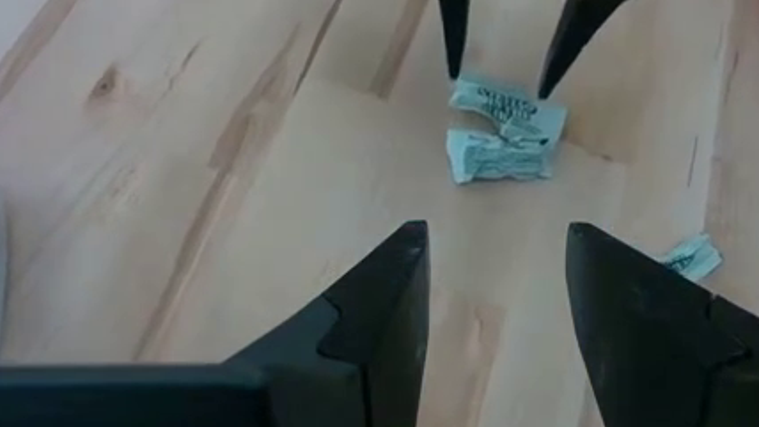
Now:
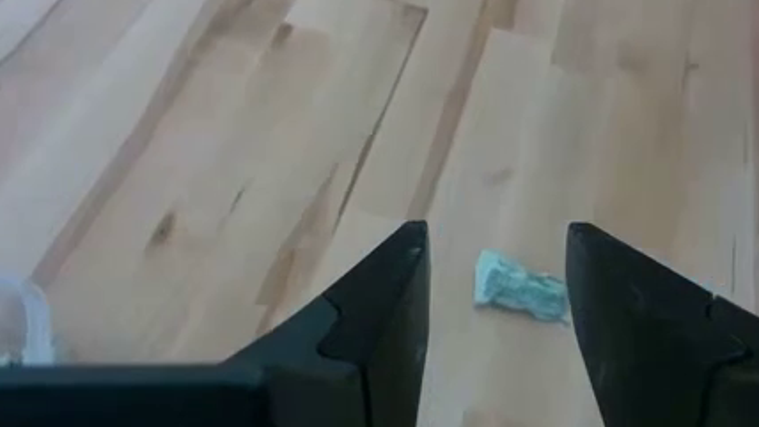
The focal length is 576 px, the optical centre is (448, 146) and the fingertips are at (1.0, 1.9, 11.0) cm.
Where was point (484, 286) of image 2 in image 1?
[462, 166]
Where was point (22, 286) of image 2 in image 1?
out of view
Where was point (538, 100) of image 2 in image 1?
out of view
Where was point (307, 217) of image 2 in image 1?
[264, 80]
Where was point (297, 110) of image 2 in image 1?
out of view
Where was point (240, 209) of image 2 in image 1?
[191, 68]
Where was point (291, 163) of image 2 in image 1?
[248, 23]
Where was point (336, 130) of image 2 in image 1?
out of view
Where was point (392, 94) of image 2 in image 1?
out of view
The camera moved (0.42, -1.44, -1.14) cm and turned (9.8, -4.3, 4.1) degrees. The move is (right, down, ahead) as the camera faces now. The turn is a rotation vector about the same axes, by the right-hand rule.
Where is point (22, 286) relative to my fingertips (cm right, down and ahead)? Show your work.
Match in image 1: out of view, so can't triangulate
Depth ~ 25.3 cm
Right of the camera ~ -19.0 cm
Down from the camera ~ 6.2 cm
Offset = (right, down, depth) - fingertips = (-19.0, 6.2, 25.3) - (1.0, 1.9, 11.0) = (-20.0, 4.3, 14.3) cm
Between the fingers? no
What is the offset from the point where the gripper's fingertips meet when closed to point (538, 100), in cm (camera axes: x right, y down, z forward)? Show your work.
Match in image 1: out of view, so can't triangulate
Depth ~ 35.8 cm
Right of the camera = (x - centre x) * depth / focal length = (538 - 448) * 35.8 / 576 = 5.6 cm
Down from the camera = (y - centre y) * depth / focal length = (100 - 146) * 35.8 / 576 = -2.9 cm
Offset = (right, down, depth) - fingertips = (5.6, -2.9, 35.8) - (1.0, 1.9, 11.0) = (4.6, -4.8, 24.8) cm
Between the fingers? no
